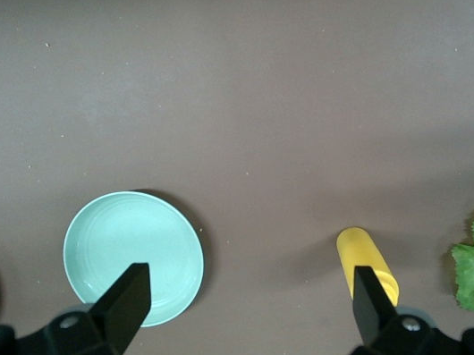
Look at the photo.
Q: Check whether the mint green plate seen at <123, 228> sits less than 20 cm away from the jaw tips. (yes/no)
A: no
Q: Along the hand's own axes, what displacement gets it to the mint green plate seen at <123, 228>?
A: 20.5 cm to the left / 9.3 cm down / 31.9 cm forward
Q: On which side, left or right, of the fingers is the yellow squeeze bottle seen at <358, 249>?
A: right
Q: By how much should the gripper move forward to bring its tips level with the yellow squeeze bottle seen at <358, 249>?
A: roughly 23.5 cm
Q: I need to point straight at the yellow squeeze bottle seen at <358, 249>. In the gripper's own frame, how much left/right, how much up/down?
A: 10.8 cm to the right / 8.8 cm down
